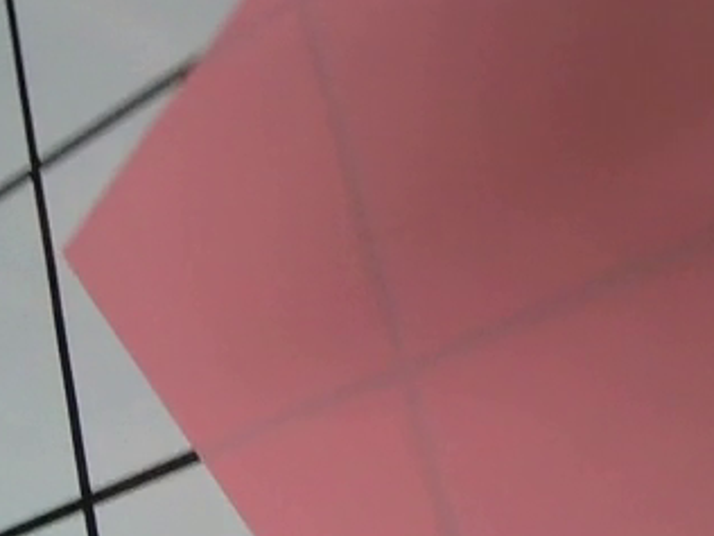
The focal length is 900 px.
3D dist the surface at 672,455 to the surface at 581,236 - 4.7 centimetres.
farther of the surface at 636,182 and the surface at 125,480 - The surface at 125,480.
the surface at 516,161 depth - 18.9 centimetres.
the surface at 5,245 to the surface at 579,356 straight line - 18.2 centimetres.
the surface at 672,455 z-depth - 16.0 centimetres.
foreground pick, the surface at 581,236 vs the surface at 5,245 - The surface at 581,236.
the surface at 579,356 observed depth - 17.3 centimetres.
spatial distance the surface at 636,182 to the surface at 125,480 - 14.7 centimetres.
